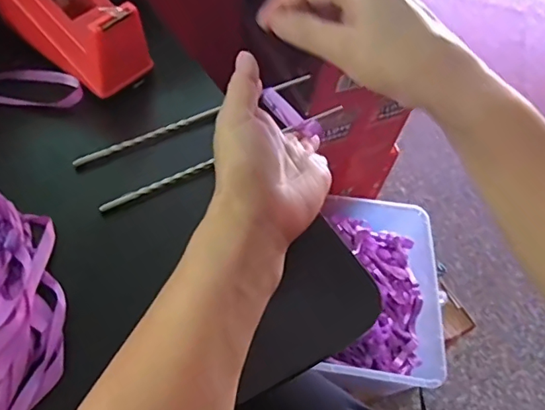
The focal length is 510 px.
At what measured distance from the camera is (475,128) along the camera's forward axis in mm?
320

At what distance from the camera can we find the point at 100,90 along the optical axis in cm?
42.8

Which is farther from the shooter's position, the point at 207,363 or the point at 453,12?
the point at 453,12

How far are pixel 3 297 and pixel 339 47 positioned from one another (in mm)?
263

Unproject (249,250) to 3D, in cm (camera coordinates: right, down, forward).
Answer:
(-1.4, 2.6, 29.3)

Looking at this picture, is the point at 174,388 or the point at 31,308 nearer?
the point at 174,388

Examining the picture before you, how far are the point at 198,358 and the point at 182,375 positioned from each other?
0.012m

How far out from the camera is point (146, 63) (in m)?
0.449

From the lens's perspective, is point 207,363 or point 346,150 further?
point 346,150

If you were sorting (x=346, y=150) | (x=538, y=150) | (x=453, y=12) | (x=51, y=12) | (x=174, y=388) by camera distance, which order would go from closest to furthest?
(x=174, y=388) → (x=538, y=150) → (x=51, y=12) → (x=346, y=150) → (x=453, y=12)

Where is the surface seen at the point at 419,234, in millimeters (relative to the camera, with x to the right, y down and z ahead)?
(243, 51, 888)

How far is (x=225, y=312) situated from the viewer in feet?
0.913

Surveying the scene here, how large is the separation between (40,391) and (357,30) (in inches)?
11.54

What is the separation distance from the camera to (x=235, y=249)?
0.288 meters

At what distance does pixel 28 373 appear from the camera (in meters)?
0.289

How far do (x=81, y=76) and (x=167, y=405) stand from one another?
30.5 centimetres

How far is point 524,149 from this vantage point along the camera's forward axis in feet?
1.044

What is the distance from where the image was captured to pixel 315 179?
34.4cm

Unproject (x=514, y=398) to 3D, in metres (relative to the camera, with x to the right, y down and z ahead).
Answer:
(0.532, 0.431, 1.176)

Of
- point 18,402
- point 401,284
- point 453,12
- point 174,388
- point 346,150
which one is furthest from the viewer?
point 453,12

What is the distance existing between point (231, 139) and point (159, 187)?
0.338 ft

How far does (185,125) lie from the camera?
429mm

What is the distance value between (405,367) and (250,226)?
21.55 inches
